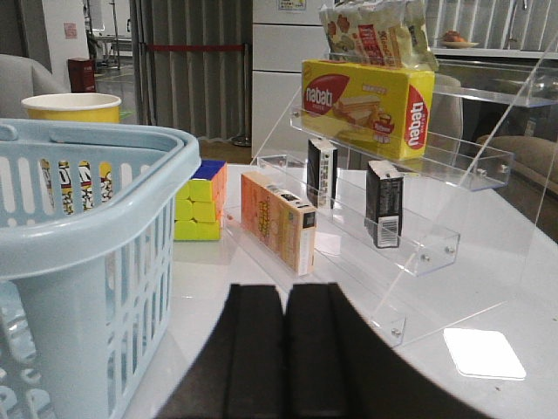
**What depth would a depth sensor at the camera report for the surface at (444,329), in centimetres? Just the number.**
42.7

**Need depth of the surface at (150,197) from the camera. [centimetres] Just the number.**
24.2

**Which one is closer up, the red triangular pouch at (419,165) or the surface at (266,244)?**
can't see any red triangular pouch

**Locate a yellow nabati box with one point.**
(366,97)

